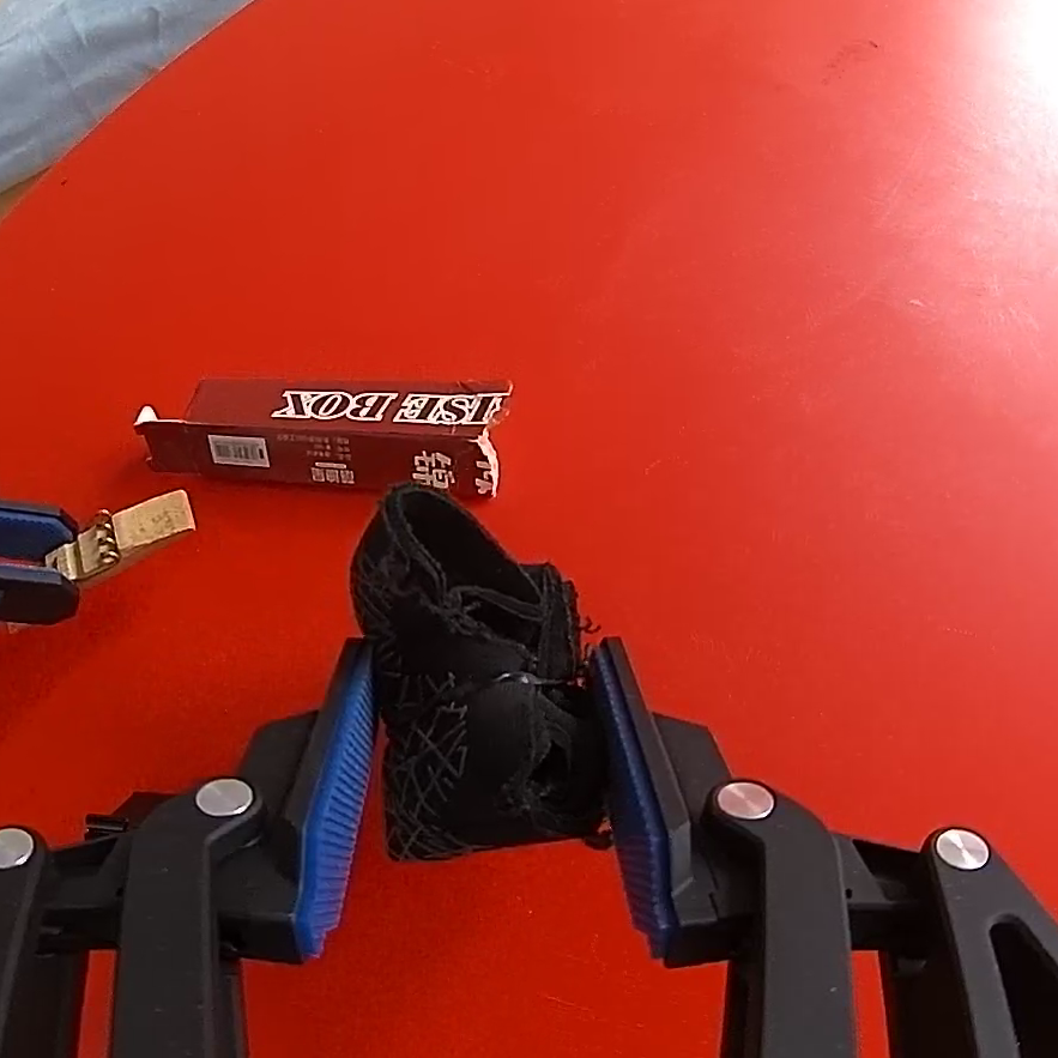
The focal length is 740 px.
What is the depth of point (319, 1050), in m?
0.118
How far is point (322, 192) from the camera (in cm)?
22.9
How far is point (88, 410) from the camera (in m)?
0.202
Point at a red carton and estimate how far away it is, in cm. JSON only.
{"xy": [254, 430], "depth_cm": 17.1}
